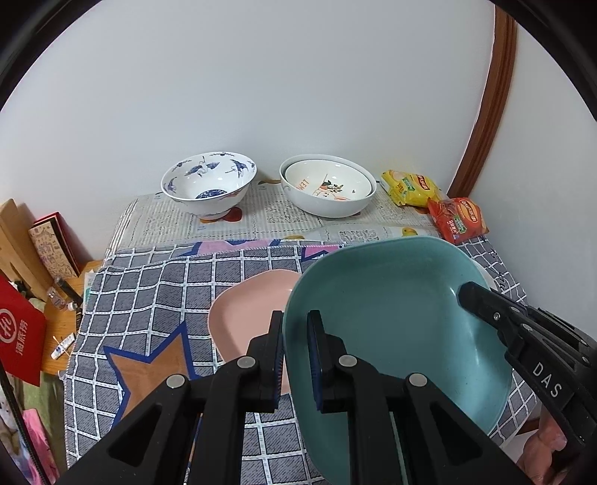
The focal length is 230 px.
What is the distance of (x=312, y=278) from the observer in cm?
12.3

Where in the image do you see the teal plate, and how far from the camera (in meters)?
(391,320), 0.135 meters

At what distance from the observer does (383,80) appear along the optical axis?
0.37 meters

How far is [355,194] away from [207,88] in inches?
15.11

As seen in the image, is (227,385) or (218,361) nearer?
(227,385)

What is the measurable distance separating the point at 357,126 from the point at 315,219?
0.860ft

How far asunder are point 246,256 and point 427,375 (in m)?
0.28

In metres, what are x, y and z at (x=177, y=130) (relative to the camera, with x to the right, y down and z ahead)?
(-0.245, -0.271, 0.381)

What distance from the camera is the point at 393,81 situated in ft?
1.23

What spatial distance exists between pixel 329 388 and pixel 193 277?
28.7 centimetres

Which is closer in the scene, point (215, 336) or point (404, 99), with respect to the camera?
point (215, 336)

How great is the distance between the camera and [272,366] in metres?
0.08

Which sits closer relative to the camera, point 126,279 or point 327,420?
point 327,420

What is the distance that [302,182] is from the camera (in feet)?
1.59

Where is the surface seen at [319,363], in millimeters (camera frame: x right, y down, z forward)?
(9, 38, 78)

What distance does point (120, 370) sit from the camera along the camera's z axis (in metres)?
0.19

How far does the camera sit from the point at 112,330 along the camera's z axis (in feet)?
0.76

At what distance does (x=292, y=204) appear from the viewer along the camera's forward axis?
462mm
